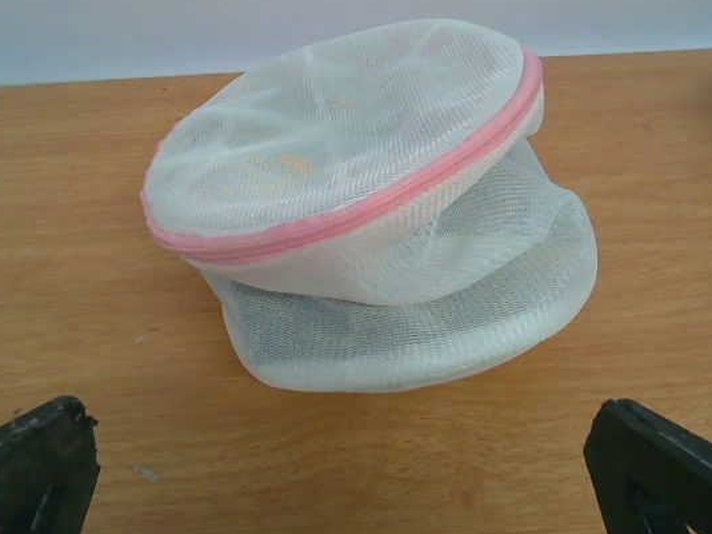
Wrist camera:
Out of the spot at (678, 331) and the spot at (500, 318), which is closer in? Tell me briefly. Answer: the spot at (500, 318)
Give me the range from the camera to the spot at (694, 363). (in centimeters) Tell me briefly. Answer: Depth: 21.8 cm.
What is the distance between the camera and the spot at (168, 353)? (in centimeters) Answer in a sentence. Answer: I'd estimate 21.9 cm.
